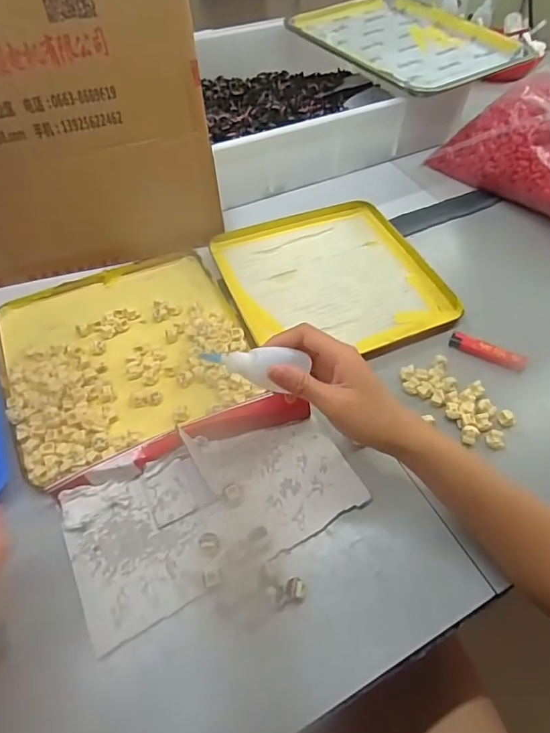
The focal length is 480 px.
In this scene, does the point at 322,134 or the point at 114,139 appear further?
the point at 322,134

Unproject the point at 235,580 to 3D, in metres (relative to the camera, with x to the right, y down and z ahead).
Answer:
(-0.030, 0.164, 0.377)

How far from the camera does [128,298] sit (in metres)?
0.56

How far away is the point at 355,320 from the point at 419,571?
0.861 feet

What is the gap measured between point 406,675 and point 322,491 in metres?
0.27

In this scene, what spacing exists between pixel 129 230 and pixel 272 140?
0.23m

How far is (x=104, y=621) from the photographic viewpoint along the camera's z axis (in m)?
0.36

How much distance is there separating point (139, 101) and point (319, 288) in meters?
0.28

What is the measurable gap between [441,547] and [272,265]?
36.7 centimetres

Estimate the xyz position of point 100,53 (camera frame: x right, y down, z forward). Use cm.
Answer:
(-17.2, -30.8, 46.2)

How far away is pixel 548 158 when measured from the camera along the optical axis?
1.937 ft

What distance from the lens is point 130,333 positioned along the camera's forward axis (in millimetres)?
531

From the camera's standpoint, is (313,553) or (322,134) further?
(322,134)

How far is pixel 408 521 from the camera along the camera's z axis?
0.41 metres

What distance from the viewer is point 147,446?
429 millimetres

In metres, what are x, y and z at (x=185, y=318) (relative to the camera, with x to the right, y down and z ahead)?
(-0.099, -0.054, 0.533)

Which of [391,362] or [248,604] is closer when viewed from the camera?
[248,604]

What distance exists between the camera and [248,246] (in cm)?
61.4

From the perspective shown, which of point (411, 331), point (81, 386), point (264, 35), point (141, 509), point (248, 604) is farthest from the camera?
point (264, 35)

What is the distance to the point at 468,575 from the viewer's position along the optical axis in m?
0.38

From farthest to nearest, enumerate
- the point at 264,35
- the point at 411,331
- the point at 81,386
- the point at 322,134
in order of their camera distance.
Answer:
the point at 264,35 → the point at 322,134 → the point at 411,331 → the point at 81,386

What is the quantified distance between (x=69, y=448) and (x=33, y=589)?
0.12m

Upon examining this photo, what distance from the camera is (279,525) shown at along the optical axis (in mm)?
403
